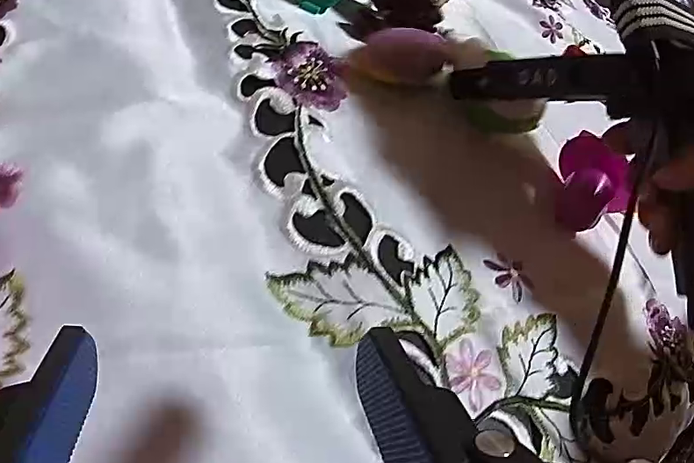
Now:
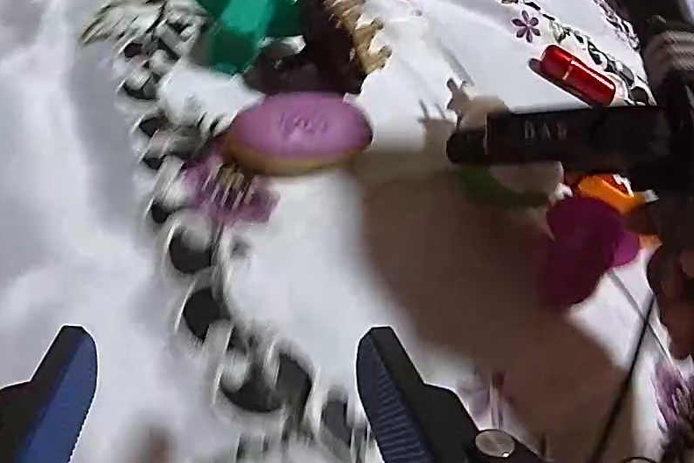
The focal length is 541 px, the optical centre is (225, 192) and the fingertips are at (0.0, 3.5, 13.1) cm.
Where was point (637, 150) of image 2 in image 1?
[611, 89]
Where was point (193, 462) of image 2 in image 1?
[270, 275]
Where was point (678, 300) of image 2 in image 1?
[655, 205]
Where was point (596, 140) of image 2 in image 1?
[578, 81]
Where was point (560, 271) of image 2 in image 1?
[569, 198]
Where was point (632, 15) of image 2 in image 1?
out of view
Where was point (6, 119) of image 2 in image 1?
[117, 3]
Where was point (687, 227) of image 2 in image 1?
[657, 151]
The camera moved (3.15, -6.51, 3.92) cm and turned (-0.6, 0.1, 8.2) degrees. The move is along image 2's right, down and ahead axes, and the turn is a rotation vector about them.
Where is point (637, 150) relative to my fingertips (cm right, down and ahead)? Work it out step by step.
In image 1: (611, 89)
Lens distortion: too large to triangulate
Depth by eye: about 13.8 cm
Right of the camera: about 13.4 cm
Down from the camera: about -1.4 cm
Offset = (right, down, depth) - fingertips = (13.4, -1.4, 13.8) - (0.0, 3.5, 13.1) = (13.4, -4.9, 0.7) cm
Would closing now pinch that exact spot? no
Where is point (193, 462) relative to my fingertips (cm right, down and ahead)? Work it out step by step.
In image 1: (270, 275)
Lens distortion: too large to triangulate
Depth by eye: about 16.6 cm
Right of the camera: about -1.1 cm
Down from the camera: about 9.1 cm
Offset = (right, down, depth) - fingertips = (-1.1, 9.1, 16.6) - (0.0, 3.5, 13.1) = (-1.1, 5.6, 3.5) cm
Would closing now pinch that exact spot? no
